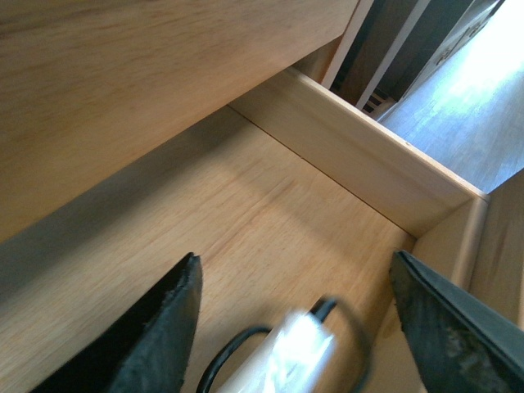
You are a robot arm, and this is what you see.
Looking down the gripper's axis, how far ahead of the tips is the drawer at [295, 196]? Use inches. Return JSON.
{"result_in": 6.9}
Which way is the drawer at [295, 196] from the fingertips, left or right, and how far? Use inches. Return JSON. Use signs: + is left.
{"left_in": -0.8}
